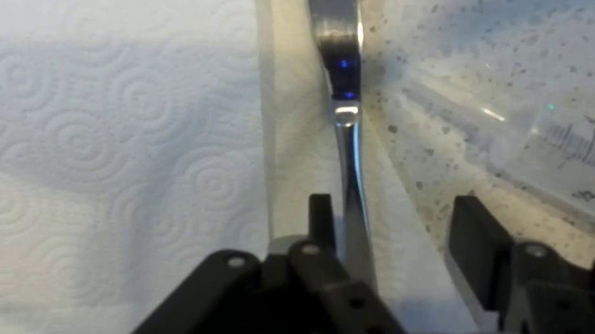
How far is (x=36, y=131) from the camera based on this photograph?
0.167m

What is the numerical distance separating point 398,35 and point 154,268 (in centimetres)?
13.0

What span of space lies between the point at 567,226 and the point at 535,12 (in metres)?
0.082

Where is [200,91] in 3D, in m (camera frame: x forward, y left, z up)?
(0.165, 0.033, 0.026)

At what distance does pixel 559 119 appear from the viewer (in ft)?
0.505

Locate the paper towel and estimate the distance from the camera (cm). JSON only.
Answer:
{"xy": [75, 150], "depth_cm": 17.0}

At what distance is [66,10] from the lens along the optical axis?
0.159 m

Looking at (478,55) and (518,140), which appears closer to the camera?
(518,140)

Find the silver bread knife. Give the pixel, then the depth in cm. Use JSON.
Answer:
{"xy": [349, 150], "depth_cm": 18.2}

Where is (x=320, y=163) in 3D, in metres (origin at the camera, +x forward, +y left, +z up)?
(0.189, -0.009, 0.001)

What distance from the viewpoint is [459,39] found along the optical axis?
177 millimetres

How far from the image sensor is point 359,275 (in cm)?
19.3

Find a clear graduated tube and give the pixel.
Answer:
(590,177)

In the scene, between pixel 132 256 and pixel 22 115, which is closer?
pixel 22 115

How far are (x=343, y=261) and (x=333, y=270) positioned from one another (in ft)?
0.273

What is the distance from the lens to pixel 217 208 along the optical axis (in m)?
0.185

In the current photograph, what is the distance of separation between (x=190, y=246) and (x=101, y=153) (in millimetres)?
49

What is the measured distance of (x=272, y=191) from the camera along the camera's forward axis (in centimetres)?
19.1

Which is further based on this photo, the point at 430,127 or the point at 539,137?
the point at 430,127

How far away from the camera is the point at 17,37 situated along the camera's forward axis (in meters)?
0.160
